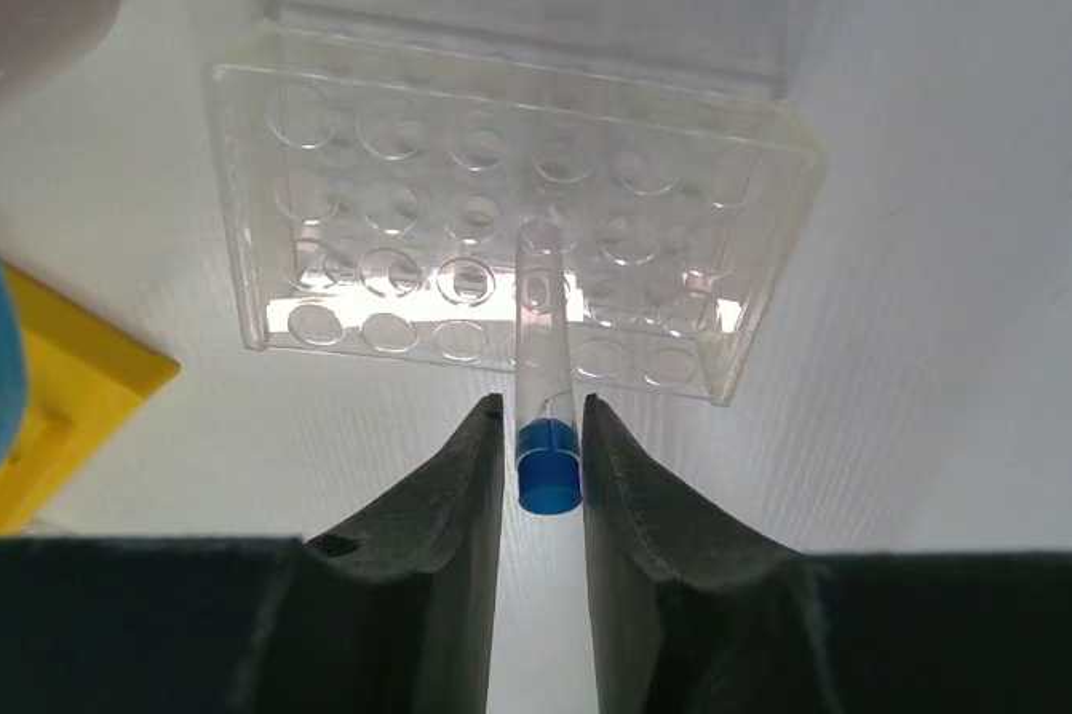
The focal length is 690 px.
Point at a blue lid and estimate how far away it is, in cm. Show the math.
Position in the image: (547, 438)
Opposite edges: (546, 418), (551, 512)
Size in the image = √((551 − 546)² + (512 − 418)²) = 94 px
Real size ≈ 1.9 cm
Distance from the camera = focal length × real size ÷ size in the image = 690 × 1.9 ÷ 94 = 13.9 cm
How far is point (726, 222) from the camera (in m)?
0.198
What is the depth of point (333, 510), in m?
0.284
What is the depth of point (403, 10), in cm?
16.4
